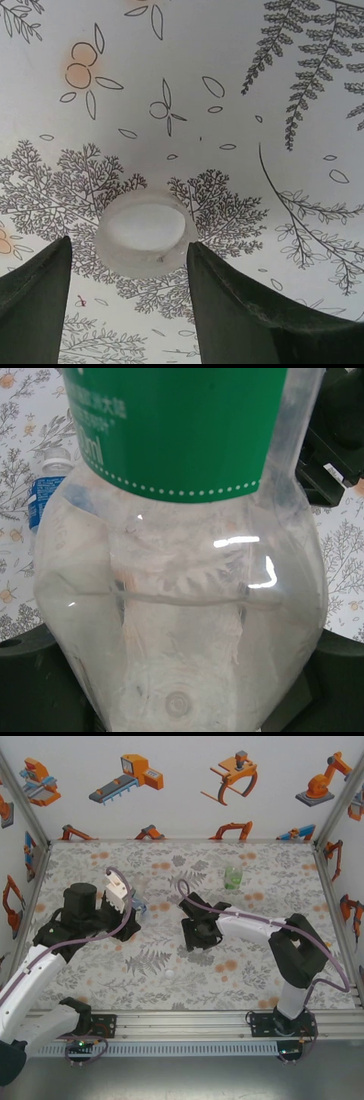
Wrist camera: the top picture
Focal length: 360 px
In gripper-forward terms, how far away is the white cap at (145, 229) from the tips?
0.5in
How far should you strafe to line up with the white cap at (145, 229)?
Right by 0.3in
